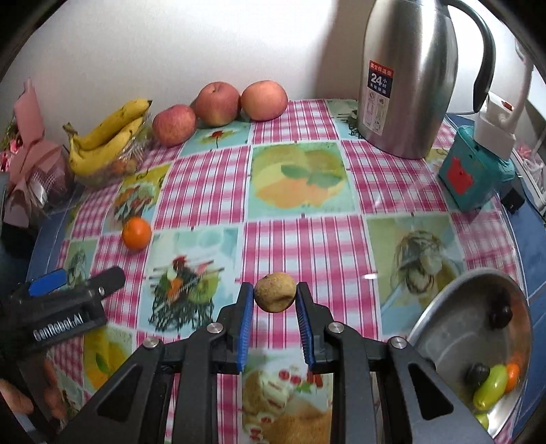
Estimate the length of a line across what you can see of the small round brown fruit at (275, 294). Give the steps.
Actual size ≈ 2.4 cm
Edges: (275, 272), (275, 313)
Size in the image = 313 - 272 = 41 px
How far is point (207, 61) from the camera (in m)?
0.251
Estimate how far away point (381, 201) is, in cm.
20.4
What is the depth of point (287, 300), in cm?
11.3
